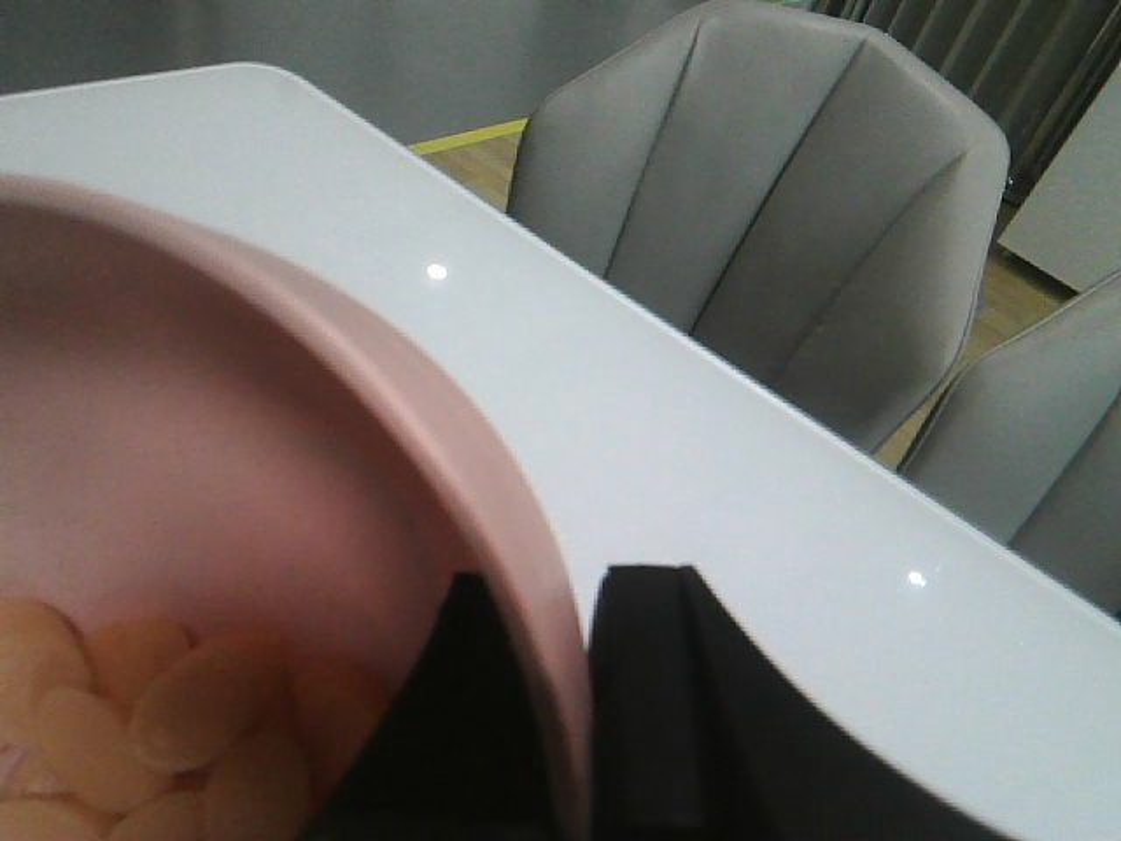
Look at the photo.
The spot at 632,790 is 28.6cm above the work surface.
